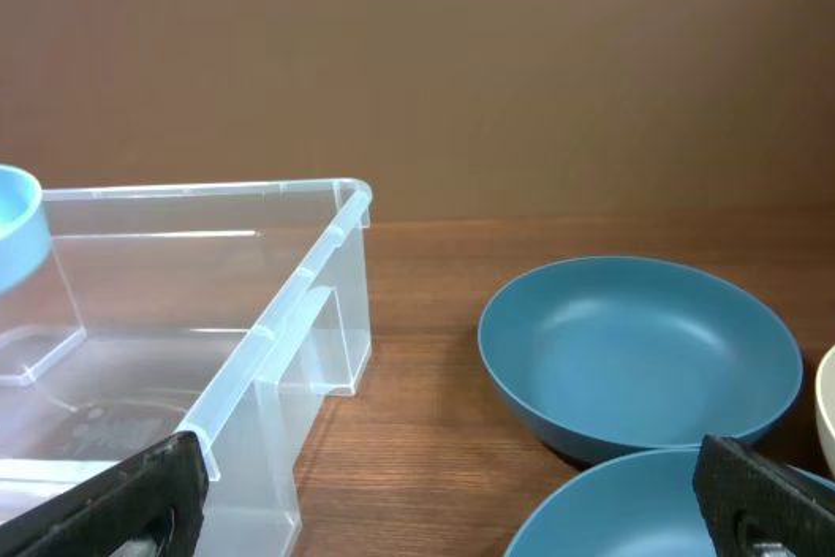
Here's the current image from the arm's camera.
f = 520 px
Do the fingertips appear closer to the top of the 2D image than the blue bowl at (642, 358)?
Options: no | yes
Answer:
no
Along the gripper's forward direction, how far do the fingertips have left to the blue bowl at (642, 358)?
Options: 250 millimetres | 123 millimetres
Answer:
250 millimetres
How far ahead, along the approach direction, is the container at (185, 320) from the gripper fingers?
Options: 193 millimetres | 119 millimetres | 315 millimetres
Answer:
315 millimetres
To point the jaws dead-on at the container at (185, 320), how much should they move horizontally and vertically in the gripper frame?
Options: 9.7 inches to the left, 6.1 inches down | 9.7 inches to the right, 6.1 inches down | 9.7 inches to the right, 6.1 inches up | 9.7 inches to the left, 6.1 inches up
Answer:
9.7 inches to the left, 6.1 inches down
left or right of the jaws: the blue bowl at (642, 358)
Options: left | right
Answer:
right
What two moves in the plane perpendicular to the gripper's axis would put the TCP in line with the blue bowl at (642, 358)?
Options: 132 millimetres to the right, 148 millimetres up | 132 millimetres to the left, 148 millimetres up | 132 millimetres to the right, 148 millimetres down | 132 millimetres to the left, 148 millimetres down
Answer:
132 millimetres to the right, 148 millimetres down
